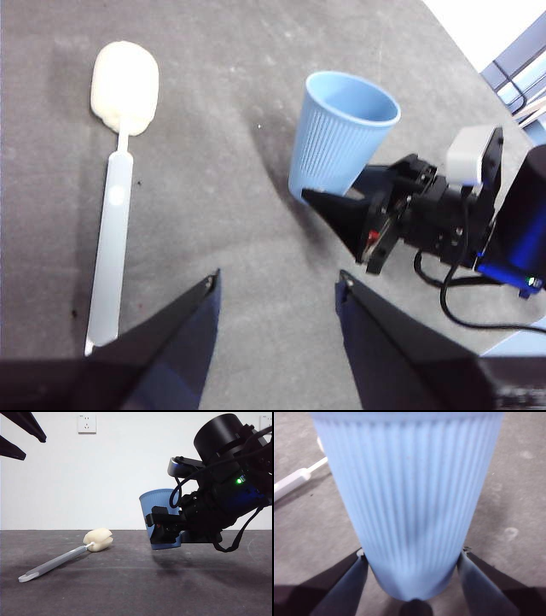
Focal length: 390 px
Which way to the cup brush located at 113,222 from the tool tip, left or right?
Answer:
left
How far forward along the gripper's axis does the cup brush located at 113,222 sit relative to the gripper's fingertips?
Answer:
154 mm
